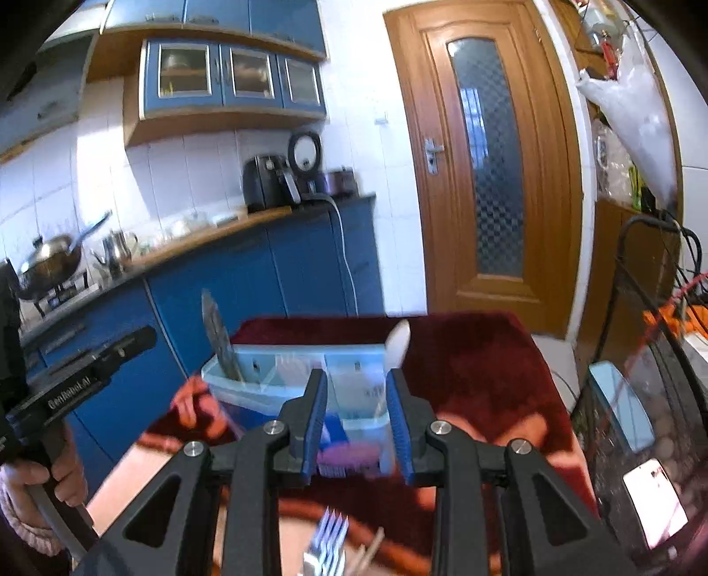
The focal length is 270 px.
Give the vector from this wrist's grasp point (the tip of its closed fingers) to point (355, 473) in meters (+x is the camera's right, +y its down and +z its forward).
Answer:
(-0.001, 0.127, 0.104)

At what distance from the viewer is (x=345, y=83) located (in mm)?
1182

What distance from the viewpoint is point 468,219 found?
123.4 centimetres

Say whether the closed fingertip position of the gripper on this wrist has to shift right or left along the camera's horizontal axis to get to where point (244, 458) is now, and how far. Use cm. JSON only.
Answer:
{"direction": "left", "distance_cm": 3.2}

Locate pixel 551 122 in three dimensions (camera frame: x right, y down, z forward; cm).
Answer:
(90.2, -84.8, 77.7)

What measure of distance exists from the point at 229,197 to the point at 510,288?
1.557 meters

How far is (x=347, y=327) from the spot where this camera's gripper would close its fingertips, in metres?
0.386

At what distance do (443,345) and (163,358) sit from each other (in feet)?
2.383

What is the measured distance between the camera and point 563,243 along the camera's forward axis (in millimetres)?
1009

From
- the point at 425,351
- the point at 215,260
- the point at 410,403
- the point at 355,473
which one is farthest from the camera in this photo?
the point at 215,260

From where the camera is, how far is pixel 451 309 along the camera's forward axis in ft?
4.903

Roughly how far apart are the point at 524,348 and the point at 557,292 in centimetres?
110.8

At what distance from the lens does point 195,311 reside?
71.1 centimetres

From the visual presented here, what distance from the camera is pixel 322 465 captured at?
22.6 cm

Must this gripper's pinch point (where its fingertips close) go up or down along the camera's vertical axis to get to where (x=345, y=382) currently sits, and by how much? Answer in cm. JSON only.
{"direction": "down", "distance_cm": 3.8}

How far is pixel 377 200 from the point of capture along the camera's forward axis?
57.74 inches

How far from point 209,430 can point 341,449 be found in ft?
0.788

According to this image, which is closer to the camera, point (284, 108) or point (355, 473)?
point (355, 473)

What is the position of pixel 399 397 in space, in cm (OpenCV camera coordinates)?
(1.7, 3.4, 9.9)

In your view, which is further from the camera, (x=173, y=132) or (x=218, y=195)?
(x=218, y=195)

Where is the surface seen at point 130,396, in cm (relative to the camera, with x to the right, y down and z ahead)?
(-62.4, 24.8, 53.2)

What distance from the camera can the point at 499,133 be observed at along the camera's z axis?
0.948 metres

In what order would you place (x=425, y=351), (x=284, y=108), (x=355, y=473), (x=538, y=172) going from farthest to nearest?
(x=284, y=108), (x=538, y=172), (x=425, y=351), (x=355, y=473)

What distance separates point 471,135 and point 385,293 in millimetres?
1077

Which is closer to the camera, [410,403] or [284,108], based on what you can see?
[410,403]

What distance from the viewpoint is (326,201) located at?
1211 mm

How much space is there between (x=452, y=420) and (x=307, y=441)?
9.92 inches
